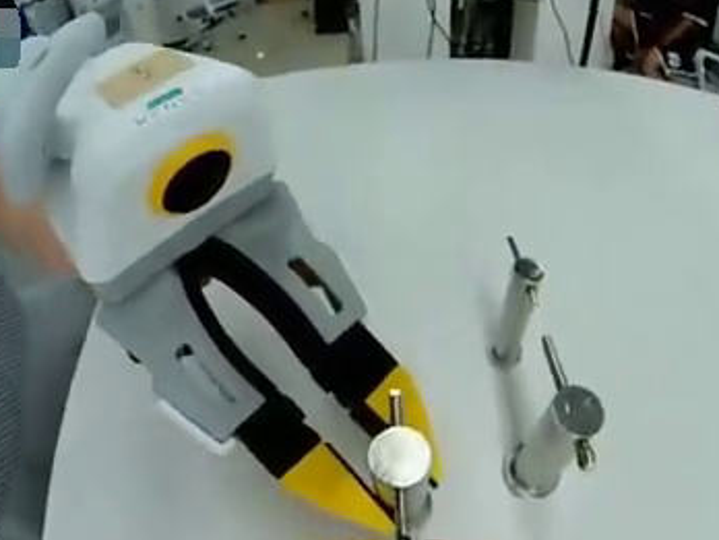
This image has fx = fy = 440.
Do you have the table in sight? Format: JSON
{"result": true}

